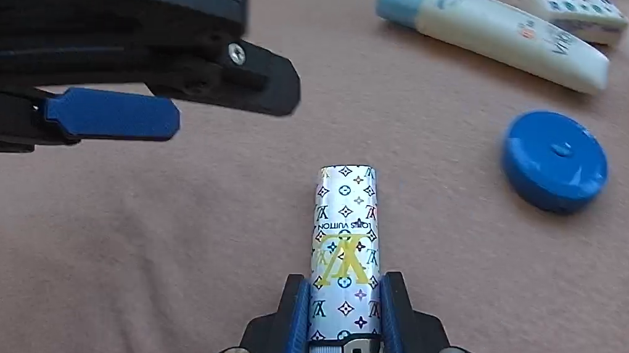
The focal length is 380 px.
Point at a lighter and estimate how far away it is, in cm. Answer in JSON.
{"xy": [346, 253], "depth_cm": 12.0}
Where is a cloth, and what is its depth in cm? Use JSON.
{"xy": [155, 241], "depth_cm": 14.2}
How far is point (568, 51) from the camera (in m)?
0.17
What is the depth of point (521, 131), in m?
0.15
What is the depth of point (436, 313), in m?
0.12
